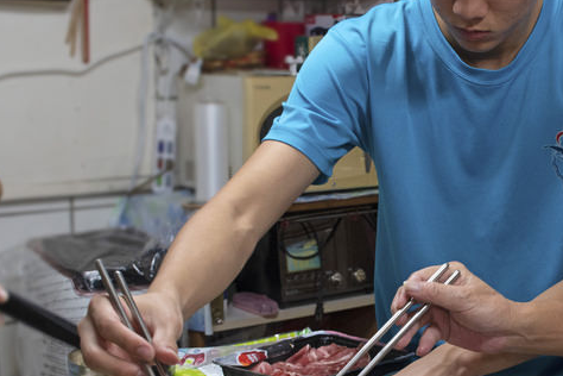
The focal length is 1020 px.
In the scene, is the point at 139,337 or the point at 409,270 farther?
the point at 409,270

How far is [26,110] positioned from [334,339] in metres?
0.52

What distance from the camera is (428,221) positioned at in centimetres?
120

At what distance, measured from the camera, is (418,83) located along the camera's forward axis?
123 cm

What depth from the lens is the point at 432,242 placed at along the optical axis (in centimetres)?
120

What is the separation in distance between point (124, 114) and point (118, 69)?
0.04m

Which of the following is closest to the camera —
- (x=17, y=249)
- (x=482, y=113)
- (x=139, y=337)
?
(x=17, y=249)

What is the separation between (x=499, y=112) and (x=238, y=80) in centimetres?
37

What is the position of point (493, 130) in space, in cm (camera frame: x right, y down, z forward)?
(24, -7, 116)

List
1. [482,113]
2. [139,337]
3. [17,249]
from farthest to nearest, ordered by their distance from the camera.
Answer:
[482,113]
[139,337]
[17,249]

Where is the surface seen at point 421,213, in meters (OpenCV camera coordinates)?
(0.17, 0.03, 1.20)

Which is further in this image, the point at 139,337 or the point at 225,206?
the point at 225,206

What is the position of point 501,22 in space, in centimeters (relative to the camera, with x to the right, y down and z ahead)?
(25, -19, 116)

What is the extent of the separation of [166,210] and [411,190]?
287mm

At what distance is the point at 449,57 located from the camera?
1206 mm

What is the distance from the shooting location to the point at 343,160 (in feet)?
4.60

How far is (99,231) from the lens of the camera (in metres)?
0.98

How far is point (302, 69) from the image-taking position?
1388mm

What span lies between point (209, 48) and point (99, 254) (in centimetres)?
40

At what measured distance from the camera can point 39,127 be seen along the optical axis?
0.92 metres

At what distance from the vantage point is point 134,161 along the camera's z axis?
1068 millimetres

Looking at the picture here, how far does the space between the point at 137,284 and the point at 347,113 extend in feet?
1.31

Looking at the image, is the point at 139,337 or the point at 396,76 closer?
the point at 139,337
